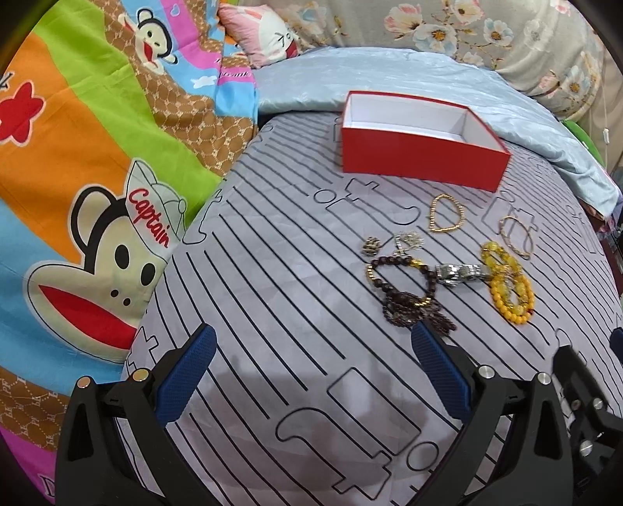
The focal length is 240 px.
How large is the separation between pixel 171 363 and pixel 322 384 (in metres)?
0.12

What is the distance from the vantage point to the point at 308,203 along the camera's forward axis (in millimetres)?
265

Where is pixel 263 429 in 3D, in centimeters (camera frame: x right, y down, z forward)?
(-3.5, 12.9, 13.7)

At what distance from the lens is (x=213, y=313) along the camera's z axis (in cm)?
19.7

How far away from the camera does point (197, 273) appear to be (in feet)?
0.73

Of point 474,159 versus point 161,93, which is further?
point 161,93

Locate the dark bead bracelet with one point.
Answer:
(405, 292)

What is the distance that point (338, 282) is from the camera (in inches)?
8.14

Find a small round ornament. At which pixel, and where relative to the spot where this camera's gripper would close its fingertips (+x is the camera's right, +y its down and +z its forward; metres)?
(372, 245), offset (0.056, -0.041, 0.084)

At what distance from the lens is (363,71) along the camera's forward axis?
1.791ft

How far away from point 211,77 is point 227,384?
0.58 meters

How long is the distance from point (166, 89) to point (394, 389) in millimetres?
512

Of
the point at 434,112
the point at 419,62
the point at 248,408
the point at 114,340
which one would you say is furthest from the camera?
the point at 419,62

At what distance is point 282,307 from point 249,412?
0.09 metres

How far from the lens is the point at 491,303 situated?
175 mm

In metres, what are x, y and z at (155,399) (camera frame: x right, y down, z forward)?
(-0.051, 0.048, 0.055)

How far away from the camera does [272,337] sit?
0.18 meters

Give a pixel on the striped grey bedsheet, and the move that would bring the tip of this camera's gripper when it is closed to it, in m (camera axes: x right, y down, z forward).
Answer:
[273, 296], offset (-0.033, 0.003, 0.074)

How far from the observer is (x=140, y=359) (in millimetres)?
168

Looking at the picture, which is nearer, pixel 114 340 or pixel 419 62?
pixel 114 340
